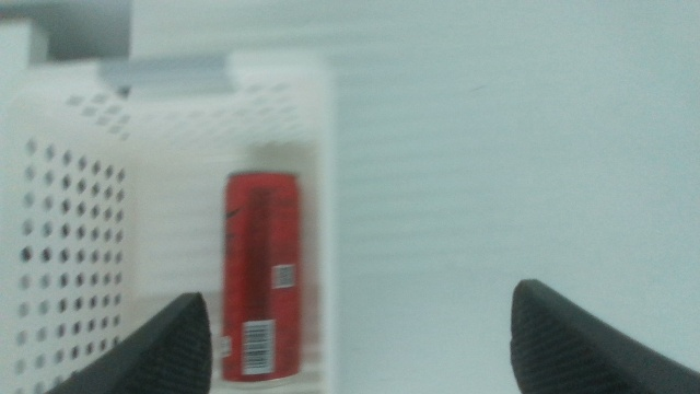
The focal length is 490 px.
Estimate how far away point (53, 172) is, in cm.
30.7
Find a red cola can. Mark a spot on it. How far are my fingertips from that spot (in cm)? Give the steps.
Where the fingertips would meet: pixel (366, 325), depth ~ 11.9 cm
Red cola can: pixel (264, 289), depth ~ 30.7 cm
Forward = object depth - fingertip depth = 30.7 - 11.9 = 18.8 cm
Right of the fingertips ~ -5.7 cm
Down from the fingertips ~ 2.6 cm
Distance = sqrt(forward**2 + right**2 + down**2) = sqrt(18.8**2 + (-5.7)**2 + 2.6**2) = 19.8 cm
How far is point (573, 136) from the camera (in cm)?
41.0
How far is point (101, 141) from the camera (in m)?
0.343
